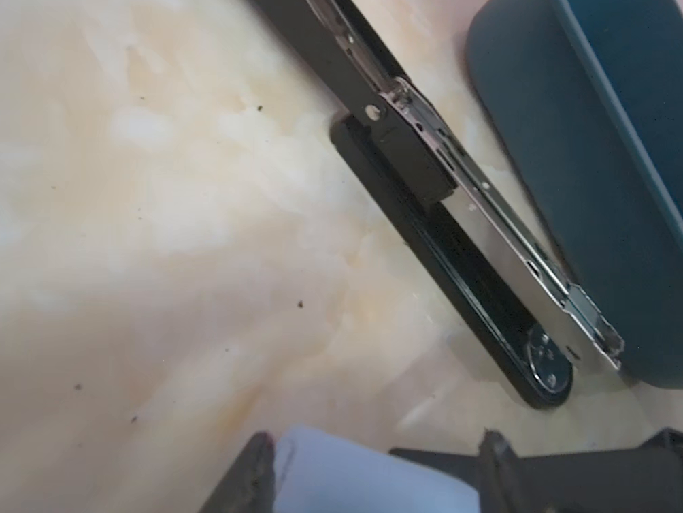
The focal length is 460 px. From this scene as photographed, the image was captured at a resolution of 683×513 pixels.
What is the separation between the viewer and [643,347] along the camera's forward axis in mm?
227

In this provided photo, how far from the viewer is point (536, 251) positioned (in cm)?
18.1

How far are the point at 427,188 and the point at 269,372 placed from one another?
0.278ft

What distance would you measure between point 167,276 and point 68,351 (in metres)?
0.03

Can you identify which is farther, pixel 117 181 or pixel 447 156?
pixel 447 156

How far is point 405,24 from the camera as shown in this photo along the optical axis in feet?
0.73

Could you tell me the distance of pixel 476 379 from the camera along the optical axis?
7.60 inches

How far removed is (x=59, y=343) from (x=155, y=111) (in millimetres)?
69

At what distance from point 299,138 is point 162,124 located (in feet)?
0.16

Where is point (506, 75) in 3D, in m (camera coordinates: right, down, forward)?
(0.085, -0.087, 0.219)

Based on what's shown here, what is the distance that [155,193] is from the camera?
14.3 centimetres

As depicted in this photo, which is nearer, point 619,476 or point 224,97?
point 619,476

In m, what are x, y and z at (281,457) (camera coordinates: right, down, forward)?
(-0.015, 0.049, 0.131)

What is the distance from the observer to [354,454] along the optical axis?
128 millimetres

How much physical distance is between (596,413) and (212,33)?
0.785ft

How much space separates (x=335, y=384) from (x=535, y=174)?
0.497 feet

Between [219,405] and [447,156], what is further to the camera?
[447,156]

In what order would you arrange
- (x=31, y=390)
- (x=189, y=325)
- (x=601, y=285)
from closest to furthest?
(x=31, y=390) < (x=189, y=325) < (x=601, y=285)

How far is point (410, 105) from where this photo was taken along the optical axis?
0.17m

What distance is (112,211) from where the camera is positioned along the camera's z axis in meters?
0.14

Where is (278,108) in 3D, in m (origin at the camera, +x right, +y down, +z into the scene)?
(-0.024, -0.054, 0.172)

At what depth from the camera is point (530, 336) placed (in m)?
0.20

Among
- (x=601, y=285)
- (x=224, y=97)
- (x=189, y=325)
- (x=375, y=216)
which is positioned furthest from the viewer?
(x=601, y=285)
